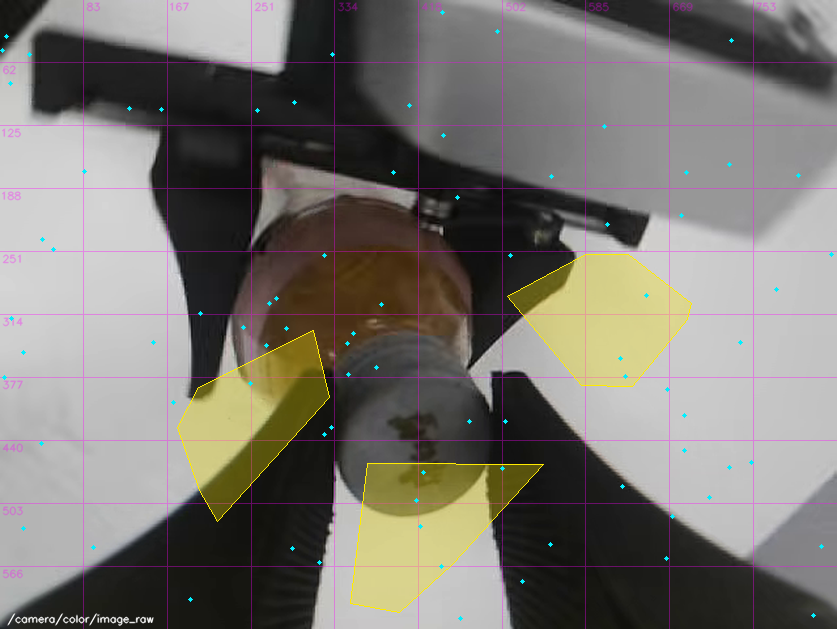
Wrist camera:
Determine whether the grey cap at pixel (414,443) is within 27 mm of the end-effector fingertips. Yep.
